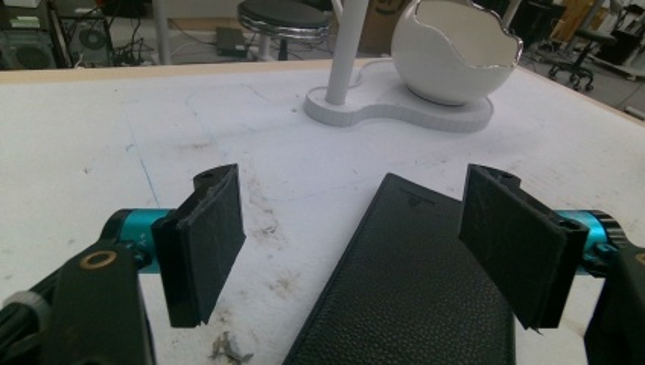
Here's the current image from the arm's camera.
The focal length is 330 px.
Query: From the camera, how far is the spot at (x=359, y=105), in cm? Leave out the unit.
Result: 33.6
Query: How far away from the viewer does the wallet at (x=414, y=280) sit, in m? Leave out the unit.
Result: 0.175
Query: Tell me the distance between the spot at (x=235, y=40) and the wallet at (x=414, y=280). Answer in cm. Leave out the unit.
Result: 234.9
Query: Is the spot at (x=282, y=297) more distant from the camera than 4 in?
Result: yep
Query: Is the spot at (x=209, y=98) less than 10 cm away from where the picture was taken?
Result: nope
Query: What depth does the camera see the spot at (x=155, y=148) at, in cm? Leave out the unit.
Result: 24.6
